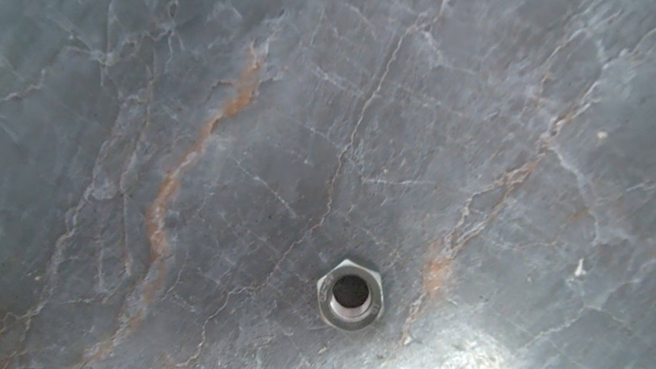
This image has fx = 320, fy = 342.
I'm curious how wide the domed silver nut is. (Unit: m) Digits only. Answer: 0.026
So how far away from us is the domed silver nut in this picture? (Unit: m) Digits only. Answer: 0.129
